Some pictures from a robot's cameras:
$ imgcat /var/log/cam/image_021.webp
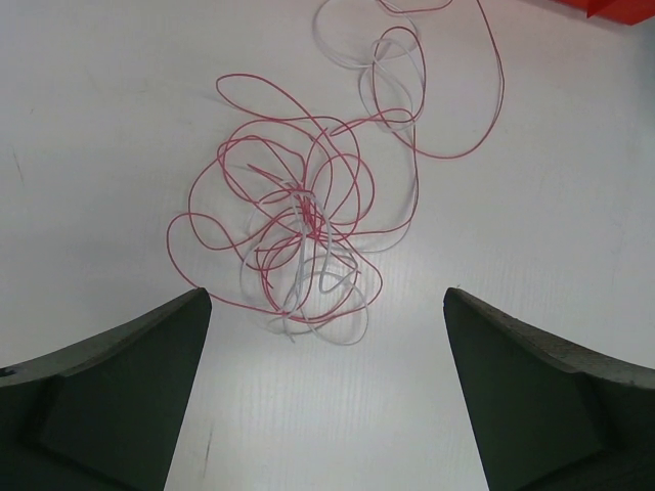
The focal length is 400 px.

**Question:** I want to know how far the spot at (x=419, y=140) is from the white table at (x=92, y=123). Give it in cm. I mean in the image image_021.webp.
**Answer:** 23.4cm.

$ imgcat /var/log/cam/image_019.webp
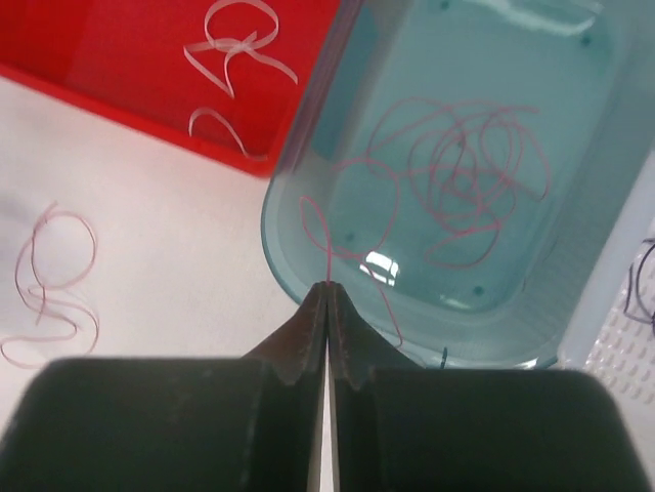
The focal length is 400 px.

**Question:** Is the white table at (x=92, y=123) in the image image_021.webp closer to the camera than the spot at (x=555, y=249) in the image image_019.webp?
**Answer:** Yes.

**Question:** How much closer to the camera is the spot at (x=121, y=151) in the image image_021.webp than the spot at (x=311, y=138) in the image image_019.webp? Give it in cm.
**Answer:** 7.0cm.

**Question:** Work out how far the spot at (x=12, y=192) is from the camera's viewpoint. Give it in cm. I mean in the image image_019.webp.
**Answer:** 48.9cm.

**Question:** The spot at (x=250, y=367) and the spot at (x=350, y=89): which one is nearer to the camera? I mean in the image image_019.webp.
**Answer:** The spot at (x=250, y=367).

